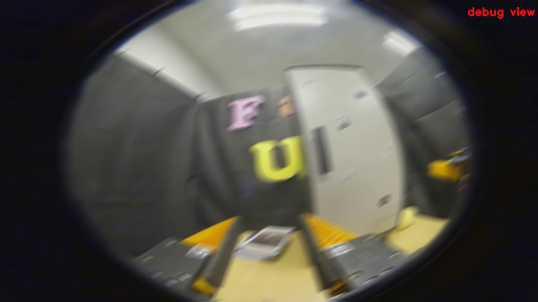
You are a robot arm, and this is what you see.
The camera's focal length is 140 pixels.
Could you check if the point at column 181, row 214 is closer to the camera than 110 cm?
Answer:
yep
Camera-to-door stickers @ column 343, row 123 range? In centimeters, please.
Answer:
39.0 cm
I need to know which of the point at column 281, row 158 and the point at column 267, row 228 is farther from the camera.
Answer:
the point at column 281, row 158
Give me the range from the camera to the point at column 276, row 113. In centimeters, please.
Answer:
110.4 cm
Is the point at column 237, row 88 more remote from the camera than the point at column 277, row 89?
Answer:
yep
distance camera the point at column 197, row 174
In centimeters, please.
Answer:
99.7 cm
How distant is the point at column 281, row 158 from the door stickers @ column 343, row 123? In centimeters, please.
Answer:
64.4 cm
